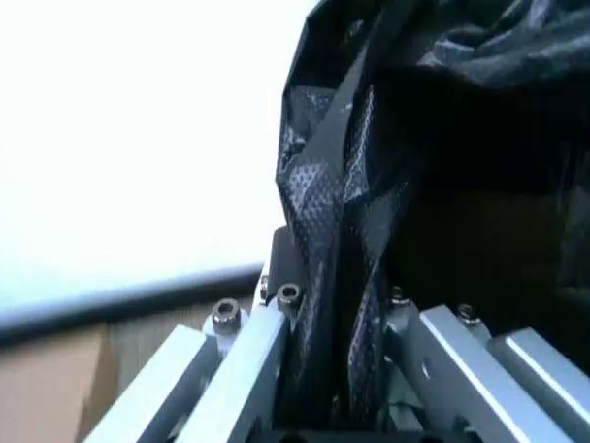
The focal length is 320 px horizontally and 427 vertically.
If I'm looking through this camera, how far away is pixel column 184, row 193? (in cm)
43.1 cm.

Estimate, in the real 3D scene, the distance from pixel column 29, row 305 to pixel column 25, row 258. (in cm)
6.7 cm.

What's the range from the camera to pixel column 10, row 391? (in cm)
39.2 cm.

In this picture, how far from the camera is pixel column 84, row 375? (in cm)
40.2 cm.

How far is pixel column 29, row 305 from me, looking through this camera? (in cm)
46.0 cm.

